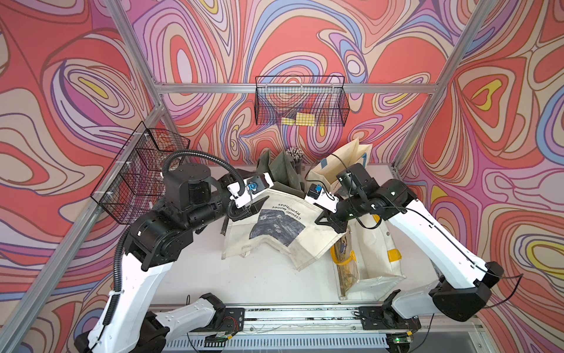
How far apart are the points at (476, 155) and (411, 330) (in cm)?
63.6
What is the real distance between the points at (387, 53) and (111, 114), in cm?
101.7
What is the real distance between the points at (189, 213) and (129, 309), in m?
0.171
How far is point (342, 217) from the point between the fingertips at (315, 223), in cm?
11.7
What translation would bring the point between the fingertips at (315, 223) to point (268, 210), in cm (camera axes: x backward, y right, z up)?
-0.1, -14.7, 3.8
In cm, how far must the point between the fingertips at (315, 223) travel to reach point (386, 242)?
26.3
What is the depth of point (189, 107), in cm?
99.3
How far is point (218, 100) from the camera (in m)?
0.976
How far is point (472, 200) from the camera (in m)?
0.762
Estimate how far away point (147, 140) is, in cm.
83.2
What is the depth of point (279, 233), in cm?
77.7
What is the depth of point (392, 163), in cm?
126.4
